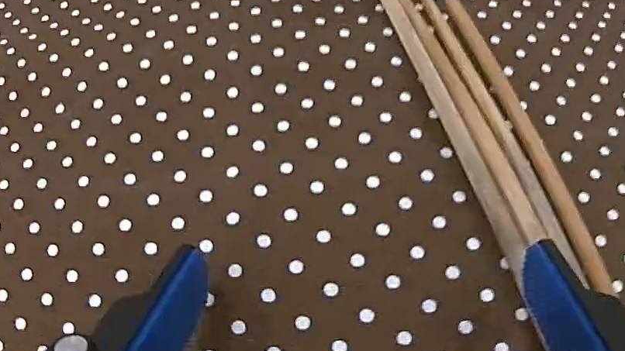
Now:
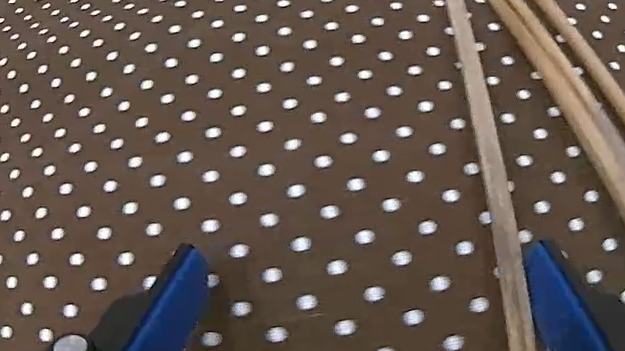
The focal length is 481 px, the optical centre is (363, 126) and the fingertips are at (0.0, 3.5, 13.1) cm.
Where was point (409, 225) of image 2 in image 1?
[400, 249]
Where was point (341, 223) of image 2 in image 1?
[334, 246]
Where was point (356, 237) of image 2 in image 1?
[348, 260]
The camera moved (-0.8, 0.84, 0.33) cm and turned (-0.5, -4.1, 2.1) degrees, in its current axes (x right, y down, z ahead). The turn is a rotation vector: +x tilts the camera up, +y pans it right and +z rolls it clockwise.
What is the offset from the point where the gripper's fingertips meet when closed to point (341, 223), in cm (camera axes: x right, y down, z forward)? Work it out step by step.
In image 1: (334, 246)
Lens distortion: too large to triangulate
Estimated depth ≈ 13.2 cm
Right of the camera = (x − centre x) × depth / focal length = (341 − 363) × 13.2 / 481 = -0.6 cm
Down from the camera = (y − centre y) × depth / focal length = (223 − 126) × 13.2 / 481 = 2.7 cm
From the fingertips = (right, down, depth) − fingertips = (-0.6, 2.7, 13.2) − (0.0, 3.5, 13.1) = (-0.6, -0.8, 0.1) cm
Between the fingers? yes
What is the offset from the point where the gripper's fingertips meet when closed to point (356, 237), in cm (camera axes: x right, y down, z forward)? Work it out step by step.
In image 1: (348, 260)
Lens distortion: too large to triangulate
Estimated depth ≈ 12.9 cm
Right of the camera = (x − centre x) × depth / focal length = (356 − 363) × 12.9 / 481 = -0.2 cm
Down from the camera = (y − centre y) × depth / focal length = (237 − 126) × 12.9 / 481 = 3.0 cm
From the fingertips = (right, down, depth) − fingertips = (-0.2, 3.0, 12.9) − (0.0, 3.5, 13.1) = (-0.2, -0.5, -0.2) cm
Between the fingers? yes
